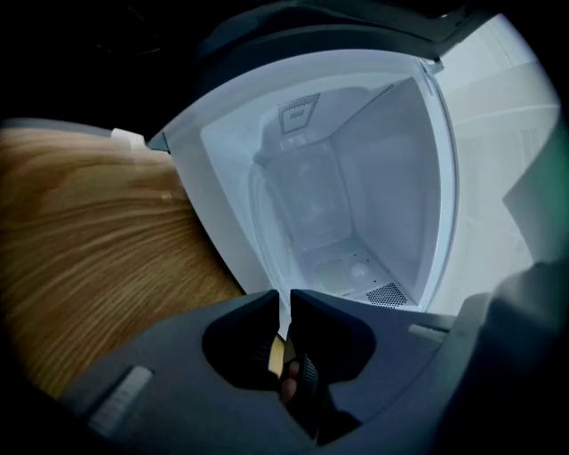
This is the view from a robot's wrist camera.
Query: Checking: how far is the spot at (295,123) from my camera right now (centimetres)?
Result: Approximately 19.1 cm.
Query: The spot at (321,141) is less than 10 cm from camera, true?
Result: Nope.
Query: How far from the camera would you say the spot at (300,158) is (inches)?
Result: Approximately 11.7 in.
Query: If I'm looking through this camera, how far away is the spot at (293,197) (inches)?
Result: Approximately 12.7 in.
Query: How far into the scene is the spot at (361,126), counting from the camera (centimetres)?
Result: Approximately 16.2 cm.
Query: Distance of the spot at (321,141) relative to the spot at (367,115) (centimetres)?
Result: Approximately 15.1 cm.
